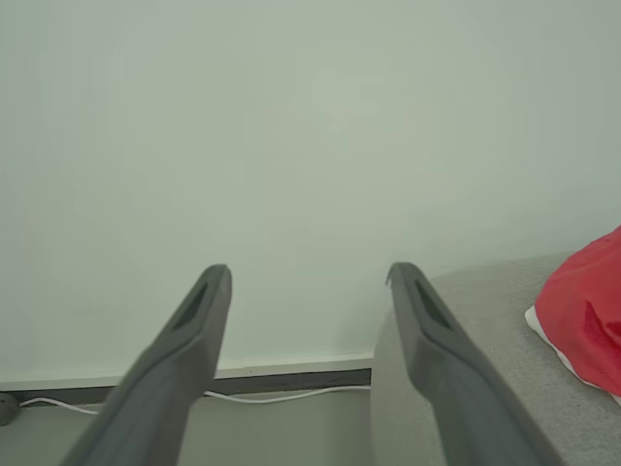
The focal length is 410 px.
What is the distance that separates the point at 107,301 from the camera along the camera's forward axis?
58.8 centimetres

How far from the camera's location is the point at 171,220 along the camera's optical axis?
0.532m

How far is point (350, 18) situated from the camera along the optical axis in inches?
17.02

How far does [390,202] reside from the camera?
0.525m

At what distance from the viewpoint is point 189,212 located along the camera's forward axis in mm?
527

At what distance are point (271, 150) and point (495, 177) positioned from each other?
0.911ft

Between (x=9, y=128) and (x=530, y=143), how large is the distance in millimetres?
624

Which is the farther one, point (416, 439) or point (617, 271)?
point (416, 439)

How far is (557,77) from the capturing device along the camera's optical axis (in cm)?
46.0

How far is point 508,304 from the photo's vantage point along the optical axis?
1.056ft

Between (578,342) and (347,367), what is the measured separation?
431 millimetres

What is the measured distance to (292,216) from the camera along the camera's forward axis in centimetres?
53.3

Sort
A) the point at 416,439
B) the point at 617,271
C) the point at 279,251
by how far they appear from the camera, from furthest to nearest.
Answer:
the point at 279,251 > the point at 416,439 > the point at 617,271

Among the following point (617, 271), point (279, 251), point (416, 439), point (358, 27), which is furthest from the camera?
point (279, 251)

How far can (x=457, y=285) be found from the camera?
370mm

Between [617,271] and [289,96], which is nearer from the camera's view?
[617,271]

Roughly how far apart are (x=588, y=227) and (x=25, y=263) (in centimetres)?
77.2

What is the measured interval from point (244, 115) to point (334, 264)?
0.756 ft

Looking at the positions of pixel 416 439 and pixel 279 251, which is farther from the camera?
pixel 279 251

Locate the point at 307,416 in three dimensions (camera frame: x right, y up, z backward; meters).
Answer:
(-0.005, -0.278, -0.610)

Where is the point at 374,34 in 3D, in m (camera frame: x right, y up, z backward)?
(0.068, 0.212, -0.440)

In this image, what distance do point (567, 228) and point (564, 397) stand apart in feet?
1.224

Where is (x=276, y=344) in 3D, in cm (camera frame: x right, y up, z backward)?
(-5.2, -17.4, -62.9)
